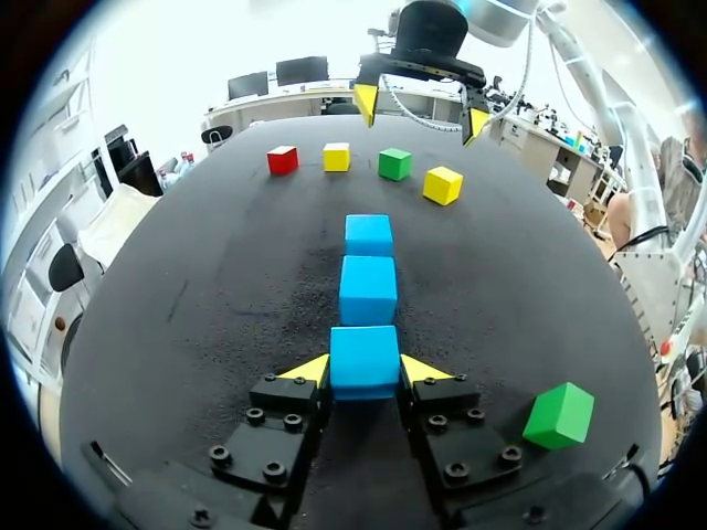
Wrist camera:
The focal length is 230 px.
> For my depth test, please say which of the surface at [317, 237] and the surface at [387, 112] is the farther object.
The surface at [387, 112]
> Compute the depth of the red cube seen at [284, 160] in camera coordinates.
10.4 in
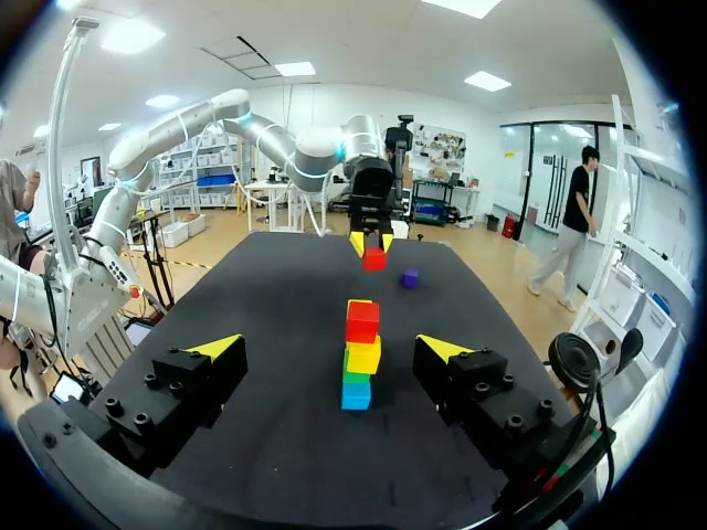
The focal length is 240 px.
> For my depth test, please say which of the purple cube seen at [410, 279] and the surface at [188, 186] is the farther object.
The surface at [188, 186]
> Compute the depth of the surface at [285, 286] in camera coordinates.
18.5 in
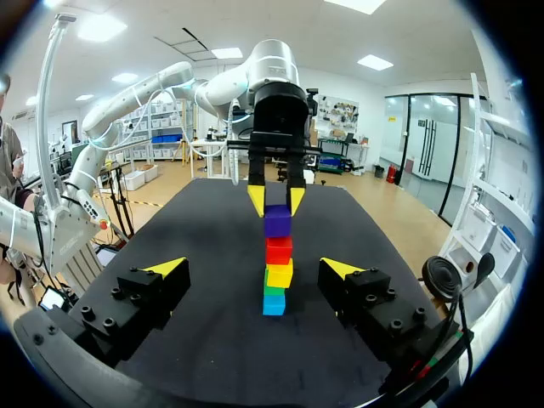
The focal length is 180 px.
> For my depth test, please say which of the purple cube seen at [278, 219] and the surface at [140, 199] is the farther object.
The surface at [140, 199]
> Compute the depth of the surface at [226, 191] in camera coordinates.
25.7 in
